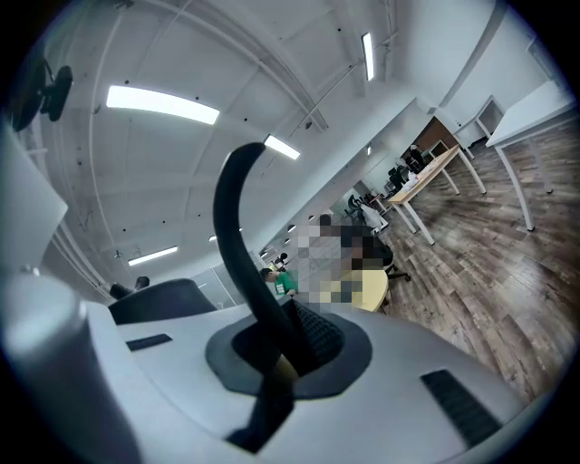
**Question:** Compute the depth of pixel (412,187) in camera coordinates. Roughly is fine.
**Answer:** 142cm.

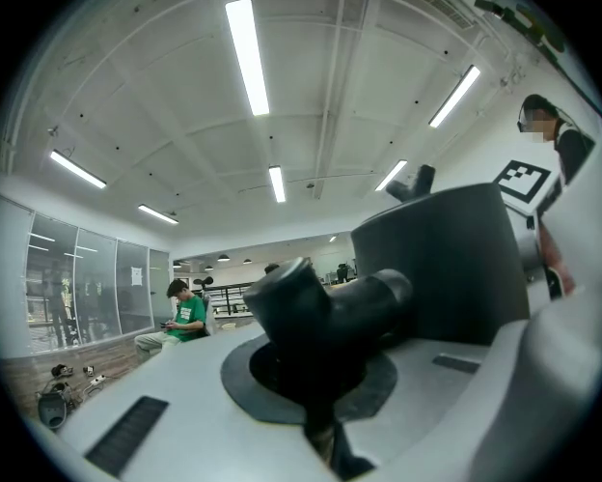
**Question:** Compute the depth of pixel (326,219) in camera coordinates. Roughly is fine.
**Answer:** 461cm.

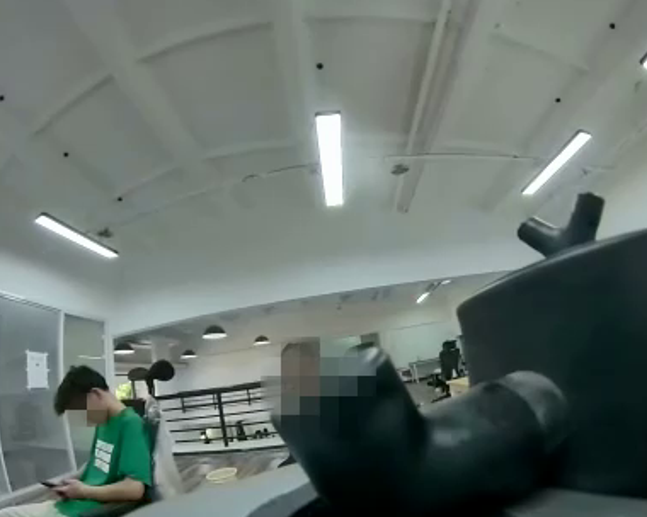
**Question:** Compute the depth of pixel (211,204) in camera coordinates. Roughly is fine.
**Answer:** 393cm.

